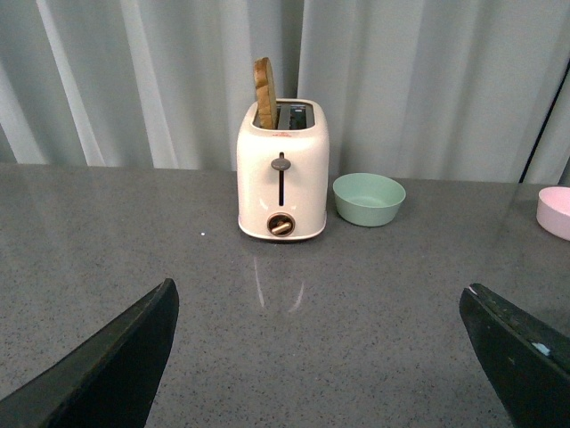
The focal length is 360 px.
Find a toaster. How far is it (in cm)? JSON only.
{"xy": [281, 160], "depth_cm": 43.8}
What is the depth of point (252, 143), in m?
0.46
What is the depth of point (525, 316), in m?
0.08
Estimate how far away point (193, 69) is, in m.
0.67
